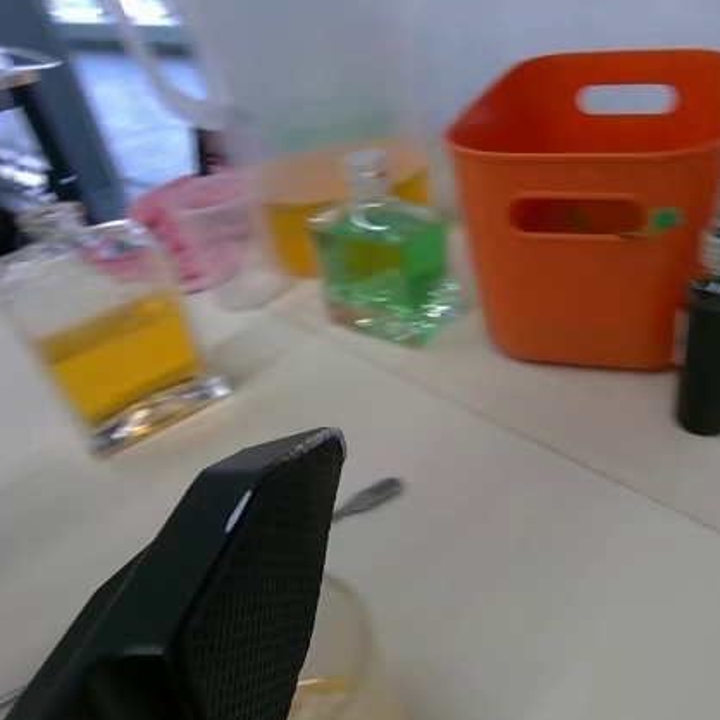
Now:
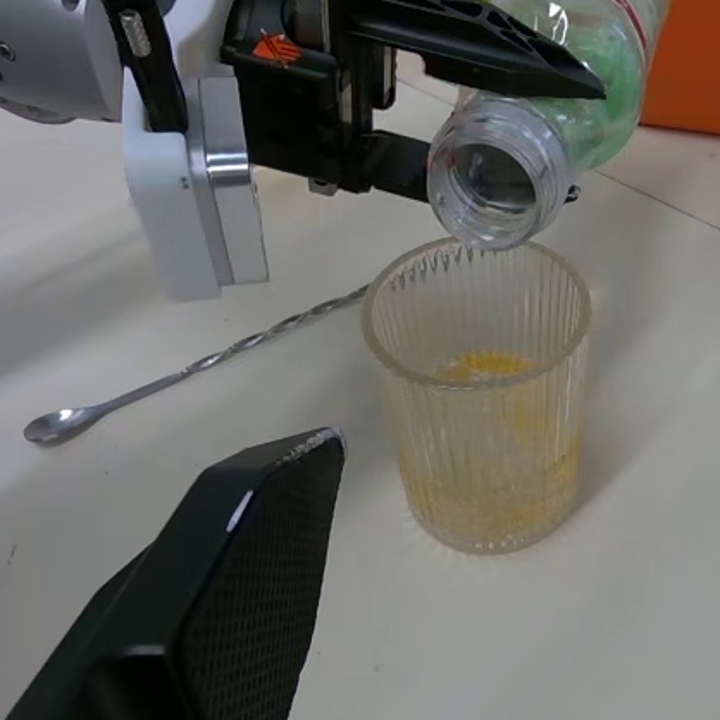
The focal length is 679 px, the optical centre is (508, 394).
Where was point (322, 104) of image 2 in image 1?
moved
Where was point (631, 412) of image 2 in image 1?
[495, 702]
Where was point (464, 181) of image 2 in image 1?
hidden
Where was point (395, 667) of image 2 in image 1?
out of view
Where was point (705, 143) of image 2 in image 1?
[593, 378]
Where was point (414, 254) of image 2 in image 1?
hidden
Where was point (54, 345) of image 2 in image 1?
out of view
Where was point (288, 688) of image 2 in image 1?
on the gripper
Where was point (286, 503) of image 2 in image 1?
on the gripper
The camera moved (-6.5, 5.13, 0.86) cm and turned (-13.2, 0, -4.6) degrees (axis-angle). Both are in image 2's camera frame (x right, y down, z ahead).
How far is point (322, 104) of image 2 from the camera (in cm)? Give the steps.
Same point in image 1: it moved, so can't triangulate
Depth by eye ~ 18.9 cm
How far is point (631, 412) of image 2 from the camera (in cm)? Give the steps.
Same point in image 1: (495, 702)
Lens distortion: small
With the camera's turn undone = (495, 702) rotated by (13.2, 0, 4.6) degrees = (479, 527)
Disparity in x = 479 - 631 = -152 px
Pixels from centre = 479 - 508 = -29 px
Depth = (focal length * move right - pixels from centre * move ahead) / disparity = (679 * (-6.5) - (-29) * 0.86) / (-152) = (-4413.5 - (-24.94)) / (-152) = -4388.56 / (-152) = 28.9 cm
